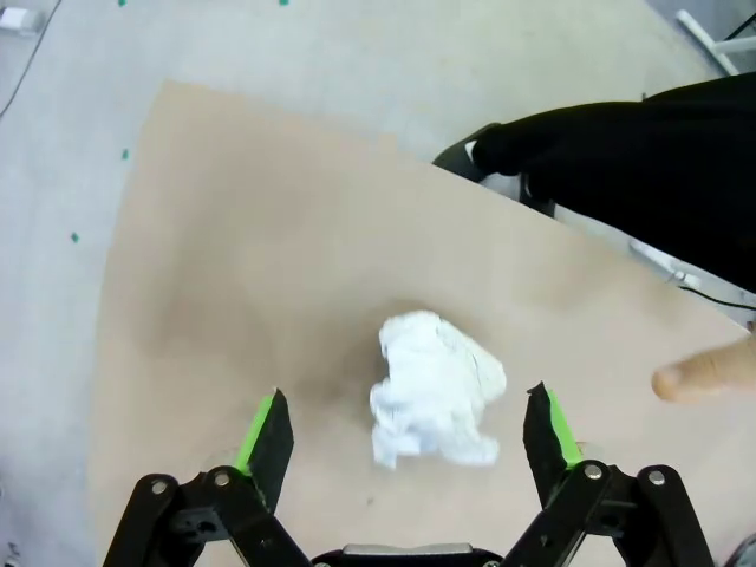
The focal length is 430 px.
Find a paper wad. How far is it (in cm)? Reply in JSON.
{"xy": [436, 405], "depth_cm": 13.9}
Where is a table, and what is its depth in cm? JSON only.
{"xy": [261, 297], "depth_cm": 15.2}
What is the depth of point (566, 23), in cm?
104.0
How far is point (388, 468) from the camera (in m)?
0.182
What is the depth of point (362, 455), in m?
0.177
